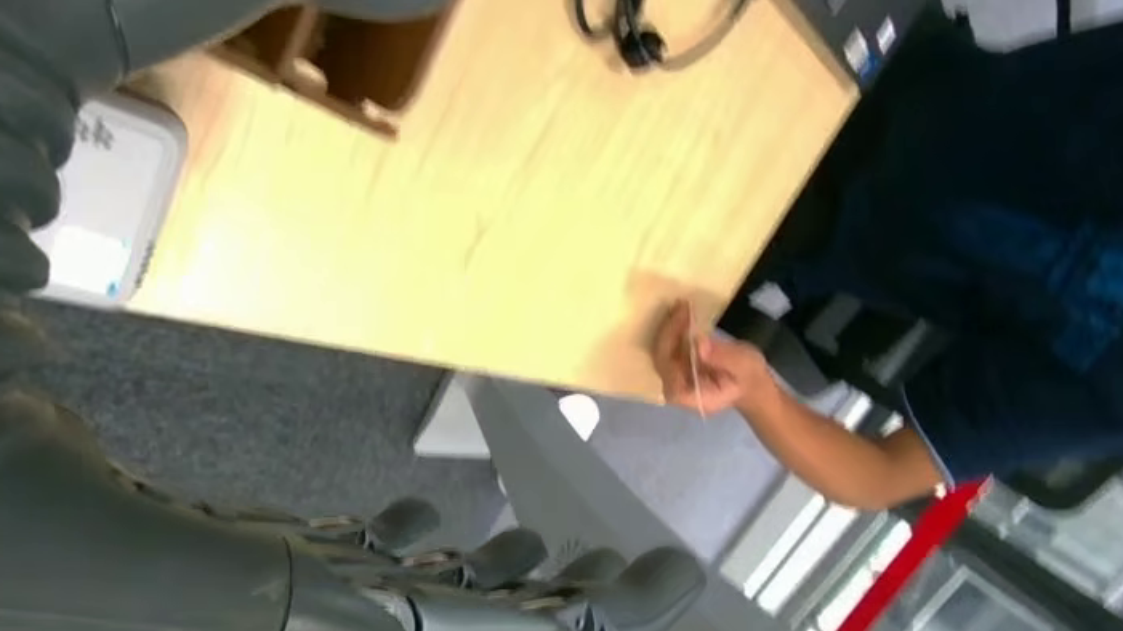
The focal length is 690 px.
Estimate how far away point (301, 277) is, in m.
0.360
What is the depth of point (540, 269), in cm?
44.8
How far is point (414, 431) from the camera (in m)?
1.510
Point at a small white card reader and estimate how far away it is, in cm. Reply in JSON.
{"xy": [108, 199], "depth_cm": 26.0}
